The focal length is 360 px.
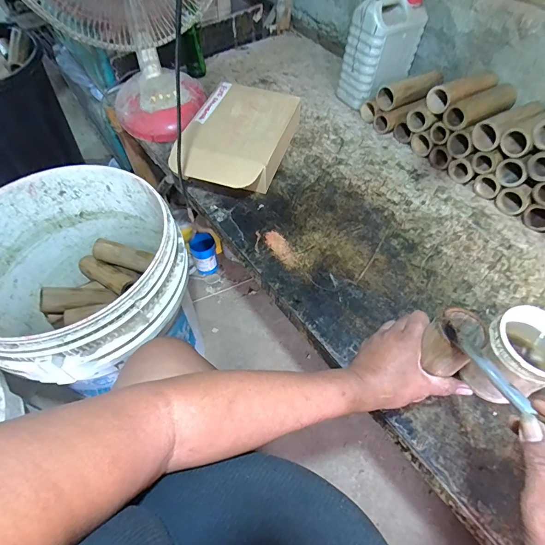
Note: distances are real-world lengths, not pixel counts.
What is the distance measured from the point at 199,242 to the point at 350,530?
1.040 metres

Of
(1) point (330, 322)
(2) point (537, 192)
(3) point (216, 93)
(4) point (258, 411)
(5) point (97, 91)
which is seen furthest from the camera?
(5) point (97, 91)

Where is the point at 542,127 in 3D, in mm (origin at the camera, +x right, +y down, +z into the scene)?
(484, -260, 653)

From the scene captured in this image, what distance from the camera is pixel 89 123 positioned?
182.3 centimetres

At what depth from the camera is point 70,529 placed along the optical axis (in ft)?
0.707

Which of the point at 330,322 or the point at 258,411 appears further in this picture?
the point at 330,322

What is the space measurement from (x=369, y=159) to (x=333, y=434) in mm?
718

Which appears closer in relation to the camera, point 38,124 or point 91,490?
point 91,490

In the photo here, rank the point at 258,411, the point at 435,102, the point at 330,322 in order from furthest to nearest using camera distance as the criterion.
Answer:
the point at 435,102, the point at 330,322, the point at 258,411

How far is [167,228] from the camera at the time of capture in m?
0.684

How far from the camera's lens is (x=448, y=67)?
0.906 metres

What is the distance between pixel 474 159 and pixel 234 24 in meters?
0.812

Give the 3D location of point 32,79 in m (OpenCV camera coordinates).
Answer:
(-0.766, -0.614, 1.163)

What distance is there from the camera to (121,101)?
0.919 meters

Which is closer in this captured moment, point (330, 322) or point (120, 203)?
point (330, 322)

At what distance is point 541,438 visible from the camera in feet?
0.832

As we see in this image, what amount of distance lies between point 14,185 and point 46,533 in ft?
2.542

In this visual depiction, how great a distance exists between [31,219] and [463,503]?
961mm

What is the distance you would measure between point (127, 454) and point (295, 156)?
726 mm

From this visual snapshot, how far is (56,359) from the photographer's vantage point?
607 mm

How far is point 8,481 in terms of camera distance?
0.196 m

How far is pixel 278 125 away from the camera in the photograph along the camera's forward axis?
0.798 metres

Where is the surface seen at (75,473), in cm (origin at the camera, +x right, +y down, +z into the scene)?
(-12.3, 12.6, 22.9)
